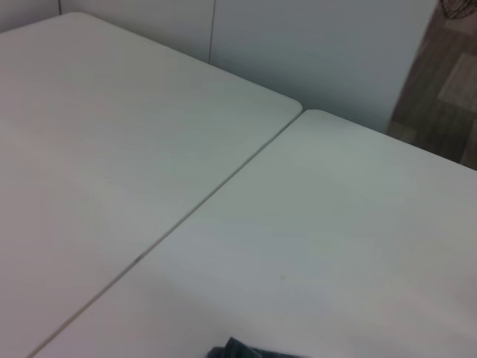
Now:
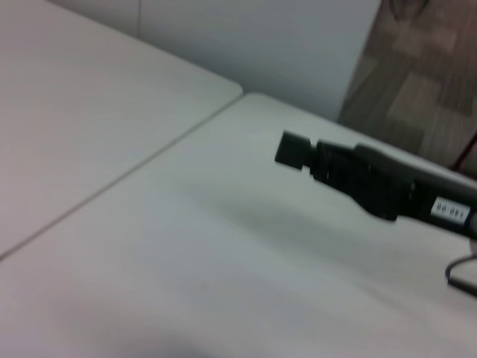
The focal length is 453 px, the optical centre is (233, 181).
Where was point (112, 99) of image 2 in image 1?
[196, 125]
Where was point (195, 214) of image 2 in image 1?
[272, 225]
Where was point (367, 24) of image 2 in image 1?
[412, 51]
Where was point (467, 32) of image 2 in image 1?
out of view
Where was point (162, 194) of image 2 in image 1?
[245, 209]
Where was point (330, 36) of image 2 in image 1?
[380, 60]
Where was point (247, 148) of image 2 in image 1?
[309, 164]
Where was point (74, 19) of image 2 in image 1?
[154, 47]
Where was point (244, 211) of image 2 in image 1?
[311, 221]
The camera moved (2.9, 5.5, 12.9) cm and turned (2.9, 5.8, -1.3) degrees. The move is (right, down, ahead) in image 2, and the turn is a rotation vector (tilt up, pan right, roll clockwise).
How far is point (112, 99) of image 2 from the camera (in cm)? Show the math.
Match in image 1: (196, 125)
Lens distortion: small
With the camera's turn undone = (196, 125) rotated by (-2.9, -5.8, 1.3) degrees = (151, 146)
Disparity in y = 146 - 99 = 47 px
Pixels from centre = 146 - 181 = -35 px
Depth = (focal length * move down - pixels from centre * move ahead) / disparity = (453 * 5.5 - (-35) * 12.9) / 47 = (2491.5 - (-451.5)) / 47 = 2943 / 47 = 62.6 cm
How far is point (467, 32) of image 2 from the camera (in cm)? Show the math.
Match in image 1: out of view, so can't triangulate
Depth: about 384.0 cm
